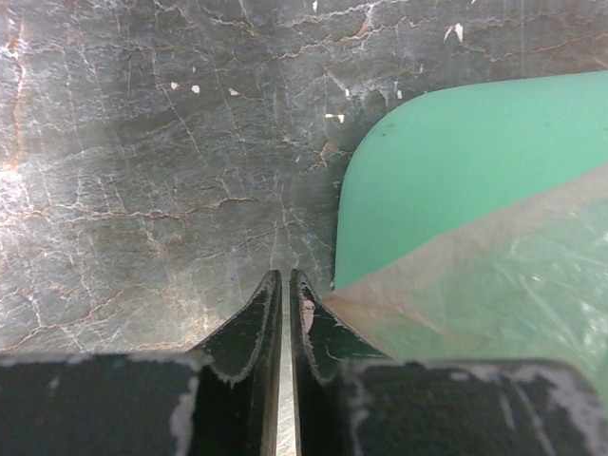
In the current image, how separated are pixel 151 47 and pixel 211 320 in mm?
104

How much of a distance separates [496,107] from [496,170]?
2.4cm

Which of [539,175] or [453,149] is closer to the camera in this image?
[539,175]

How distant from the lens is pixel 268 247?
17.1cm

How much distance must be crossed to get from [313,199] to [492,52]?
4.60 inches

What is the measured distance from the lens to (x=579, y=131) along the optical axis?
9.8cm

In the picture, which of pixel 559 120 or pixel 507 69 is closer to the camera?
pixel 559 120

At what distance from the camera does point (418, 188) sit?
0.134 meters

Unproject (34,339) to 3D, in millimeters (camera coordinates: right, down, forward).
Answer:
(-93, 39, 137)

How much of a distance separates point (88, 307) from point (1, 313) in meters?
0.026

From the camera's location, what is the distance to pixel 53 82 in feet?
0.397

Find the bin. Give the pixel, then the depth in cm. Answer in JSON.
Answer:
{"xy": [470, 153], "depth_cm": 11.9}

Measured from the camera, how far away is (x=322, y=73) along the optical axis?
0.162 metres

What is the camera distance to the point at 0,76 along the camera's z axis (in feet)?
0.376

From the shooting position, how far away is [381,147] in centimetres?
15.8

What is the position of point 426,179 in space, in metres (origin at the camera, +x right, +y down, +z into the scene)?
(0.039, -0.016, 0.132)

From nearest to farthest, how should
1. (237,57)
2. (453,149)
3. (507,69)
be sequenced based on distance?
(453,149), (237,57), (507,69)

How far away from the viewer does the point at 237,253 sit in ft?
0.543
